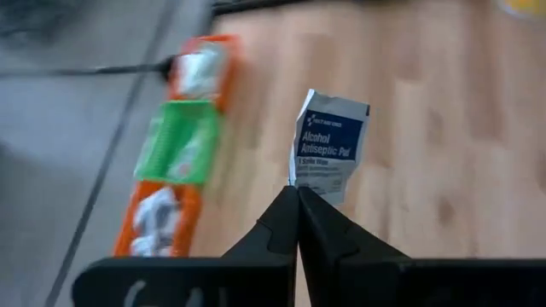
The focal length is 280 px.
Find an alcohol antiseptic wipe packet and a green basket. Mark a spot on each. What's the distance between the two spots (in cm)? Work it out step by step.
Alcohol antiseptic wipe packet: pixel (333, 118), depth ≈ 11.0 cm
Green basket: pixel (175, 160), depth ≈ 52.3 cm
Offset across the image ≈ 21.3 cm
Depth offset = 52.3 - 11.0 = 41.3 cm
Total distance = sqrt(offset across the image^2 + depth offset^2) = sqrt(21.3^2 + 41.3^2) = 46.5 cm
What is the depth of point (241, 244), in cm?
6.3
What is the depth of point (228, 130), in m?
0.518
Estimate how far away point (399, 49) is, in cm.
45.8
